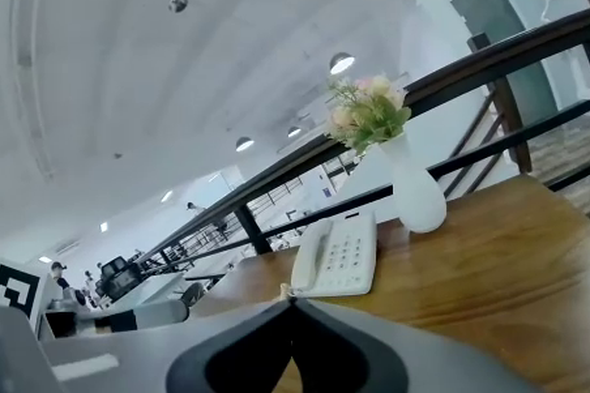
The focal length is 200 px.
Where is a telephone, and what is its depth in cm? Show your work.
Pixel: (336, 256)
Edges: (296, 254), (375, 254)
Size in the image = 375 − 296 = 79 px
Physical size ≈ 16.4 cm
Depth = focal length × physical size ÷ size in the image = 200 × 16.4 ÷ 79 = 41.5 cm
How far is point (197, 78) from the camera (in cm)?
339.5
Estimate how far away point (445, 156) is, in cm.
159.9
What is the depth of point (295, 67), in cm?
394.3
